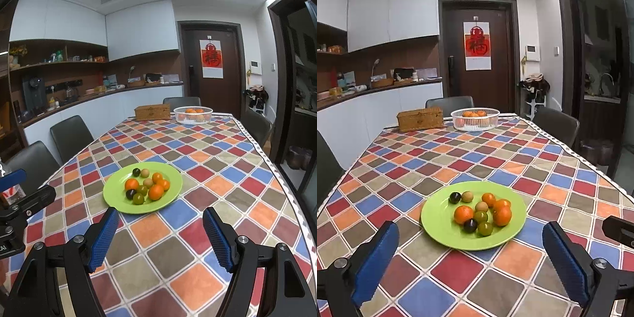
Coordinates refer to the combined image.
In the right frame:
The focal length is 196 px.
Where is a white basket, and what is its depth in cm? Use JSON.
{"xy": [475, 120], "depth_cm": 90.7}
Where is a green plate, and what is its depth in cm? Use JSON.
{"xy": [441, 230], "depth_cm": 36.0}
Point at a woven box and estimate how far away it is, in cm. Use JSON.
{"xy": [420, 119], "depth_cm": 100.7}
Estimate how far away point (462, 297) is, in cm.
24.6
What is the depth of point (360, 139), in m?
1.708
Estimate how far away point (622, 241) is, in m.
0.107
